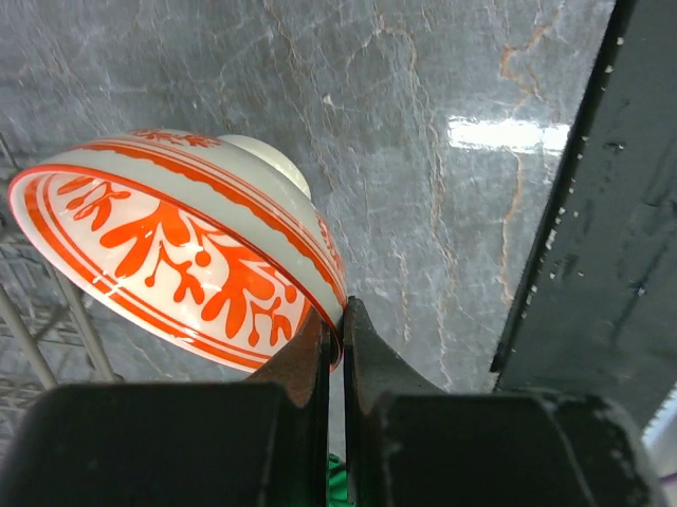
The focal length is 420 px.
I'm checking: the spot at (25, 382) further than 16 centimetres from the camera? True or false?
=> True
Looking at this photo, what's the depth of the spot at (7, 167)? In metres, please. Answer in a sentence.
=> The distance from the camera to the spot at (7, 167) is 0.26 metres.
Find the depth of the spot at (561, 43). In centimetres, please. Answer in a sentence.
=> Seen from the camera, the spot at (561, 43) lies at a depth of 19 centimetres.
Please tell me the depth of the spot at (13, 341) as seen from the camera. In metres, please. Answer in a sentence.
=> The depth of the spot at (13, 341) is 0.36 metres.
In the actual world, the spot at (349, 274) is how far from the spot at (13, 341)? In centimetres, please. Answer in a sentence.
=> The real-world distance between the spot at (349, 274) and the spot at (13, 341) is approximately 31 centimetres.
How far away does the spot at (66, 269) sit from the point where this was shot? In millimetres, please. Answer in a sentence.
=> The z-distance from the camera to the spot at (66, 269) is 144 millimetres.
